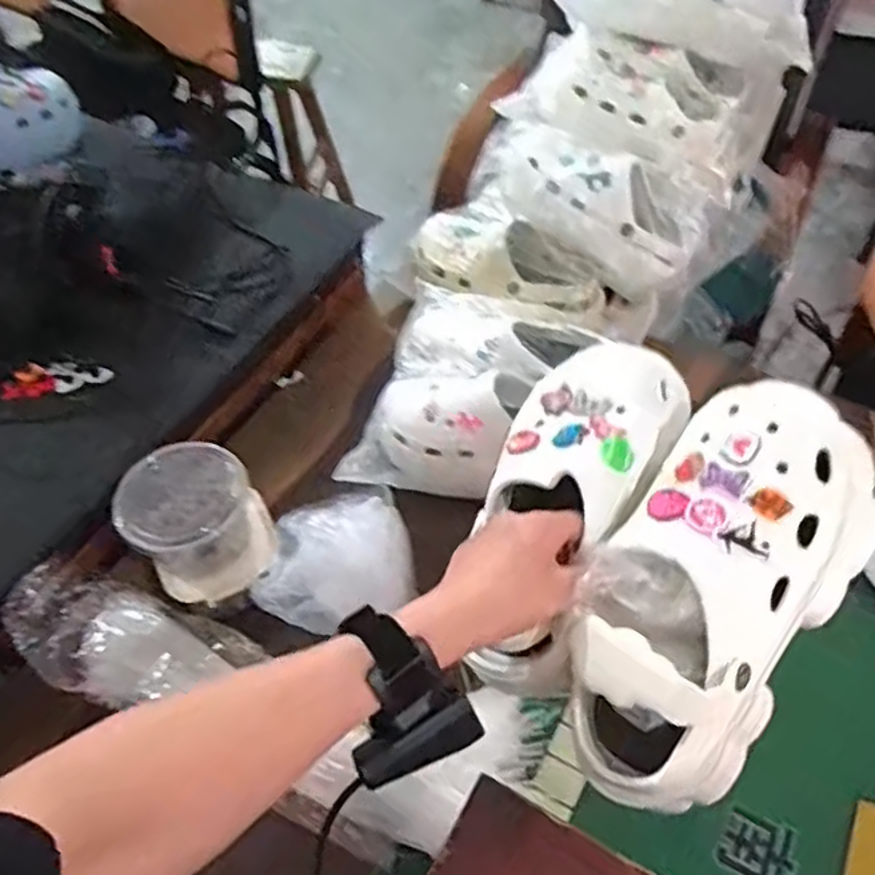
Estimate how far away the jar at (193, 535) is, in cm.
74.0
